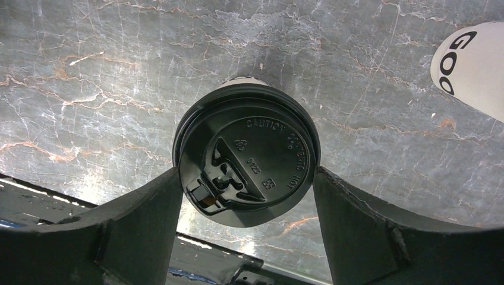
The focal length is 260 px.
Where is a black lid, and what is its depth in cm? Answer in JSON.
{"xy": [247, 145], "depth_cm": 14.0}
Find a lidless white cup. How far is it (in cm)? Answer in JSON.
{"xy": [468, 59], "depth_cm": 20.1}
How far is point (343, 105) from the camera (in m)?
0.260
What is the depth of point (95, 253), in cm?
6.4
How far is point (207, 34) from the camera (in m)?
0.223
